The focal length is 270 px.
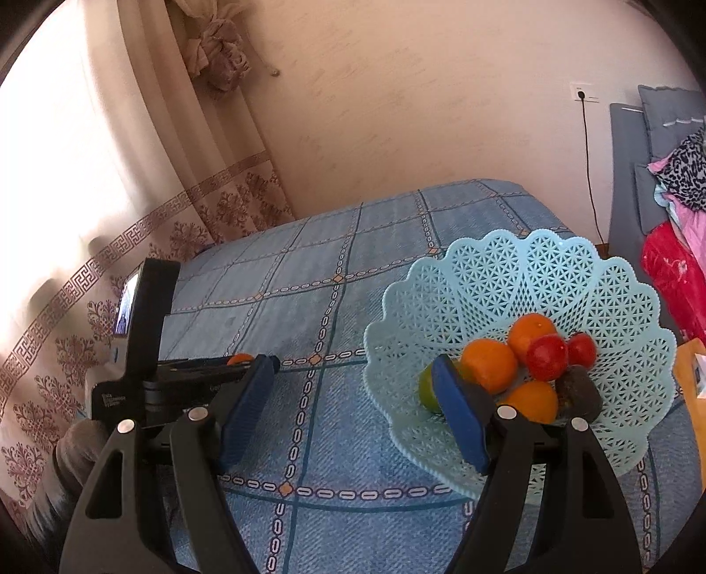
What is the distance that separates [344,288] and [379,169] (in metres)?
0.94

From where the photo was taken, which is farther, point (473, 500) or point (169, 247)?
point (169, 247)

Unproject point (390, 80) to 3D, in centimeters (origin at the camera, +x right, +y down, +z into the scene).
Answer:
(16.4, -84.4, 84.6)

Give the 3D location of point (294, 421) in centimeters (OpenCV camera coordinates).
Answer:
(-4.7, 11.1, 20.7)

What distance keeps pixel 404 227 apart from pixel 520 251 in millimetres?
217

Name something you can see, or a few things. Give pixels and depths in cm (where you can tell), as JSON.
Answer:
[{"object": "patterned curtain", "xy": [133, 247], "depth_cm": 51.6}, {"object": "light blue lattice basket", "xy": [618, 317]}]

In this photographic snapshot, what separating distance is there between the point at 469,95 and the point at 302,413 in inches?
47.31

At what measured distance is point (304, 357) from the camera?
0.26 meters

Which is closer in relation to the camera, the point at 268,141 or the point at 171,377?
the point at 171,377

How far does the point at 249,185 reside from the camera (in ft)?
3.62

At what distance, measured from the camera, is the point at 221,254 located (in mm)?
600

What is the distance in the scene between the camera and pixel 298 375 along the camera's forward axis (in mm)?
248

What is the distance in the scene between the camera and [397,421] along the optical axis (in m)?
0.13

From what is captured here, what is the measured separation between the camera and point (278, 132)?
1.05 metres

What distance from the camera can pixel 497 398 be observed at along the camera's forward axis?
0.485ft

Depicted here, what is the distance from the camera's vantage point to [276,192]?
1179 mm

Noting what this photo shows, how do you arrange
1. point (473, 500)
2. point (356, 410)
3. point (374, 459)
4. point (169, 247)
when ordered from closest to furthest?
point (473, 500) < point (374, 459) < point (356, 410) < point (169, 247)

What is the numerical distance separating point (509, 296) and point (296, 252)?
0.35 m
